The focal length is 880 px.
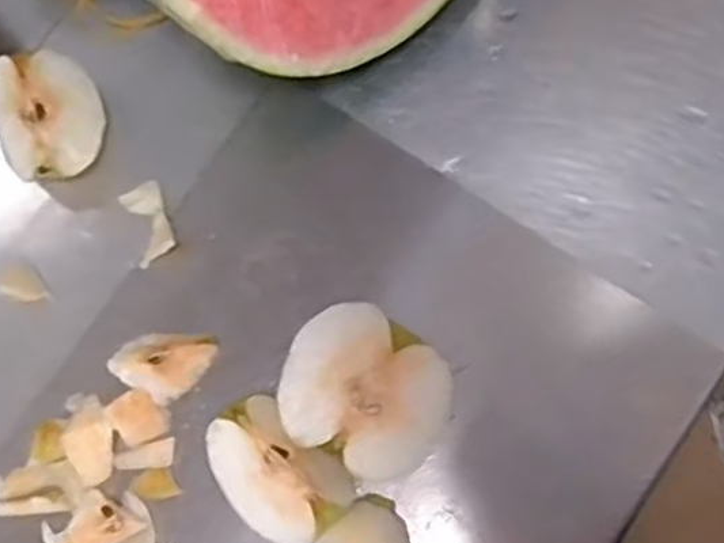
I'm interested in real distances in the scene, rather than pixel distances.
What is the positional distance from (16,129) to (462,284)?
0.256 meters

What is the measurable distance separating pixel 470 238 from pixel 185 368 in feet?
0.556

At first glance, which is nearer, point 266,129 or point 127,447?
point 127,447

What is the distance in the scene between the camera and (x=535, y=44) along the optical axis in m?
0.501

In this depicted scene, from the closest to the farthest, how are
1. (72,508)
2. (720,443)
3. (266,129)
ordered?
(72,508) → (266,129) → (720,443)

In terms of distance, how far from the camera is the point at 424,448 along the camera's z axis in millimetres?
429

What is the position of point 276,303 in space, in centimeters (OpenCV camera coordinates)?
(-4.7, 1.8, 48.3)

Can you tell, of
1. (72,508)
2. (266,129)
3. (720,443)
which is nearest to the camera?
(72,508)

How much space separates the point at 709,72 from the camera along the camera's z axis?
0.500 m

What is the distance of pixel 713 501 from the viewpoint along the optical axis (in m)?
1.192

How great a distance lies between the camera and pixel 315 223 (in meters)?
0.491

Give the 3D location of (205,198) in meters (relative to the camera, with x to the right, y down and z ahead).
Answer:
(-0.087, -0.040, 0.500)

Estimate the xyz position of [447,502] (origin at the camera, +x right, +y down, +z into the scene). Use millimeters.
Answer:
(45, 122, 454)

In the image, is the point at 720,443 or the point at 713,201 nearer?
the point at 713,201

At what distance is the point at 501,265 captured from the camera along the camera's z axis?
47.8 cm

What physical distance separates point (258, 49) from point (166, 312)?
0.152 meters

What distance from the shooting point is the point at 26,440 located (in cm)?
47.4

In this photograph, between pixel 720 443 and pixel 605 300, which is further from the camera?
pixel 720 443

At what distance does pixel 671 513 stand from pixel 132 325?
0.963 m

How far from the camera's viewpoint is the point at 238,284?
48.8 centimetres

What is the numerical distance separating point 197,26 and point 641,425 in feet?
0.967

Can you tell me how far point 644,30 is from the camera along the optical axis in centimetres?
50.6

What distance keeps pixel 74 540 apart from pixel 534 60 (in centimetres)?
35.8
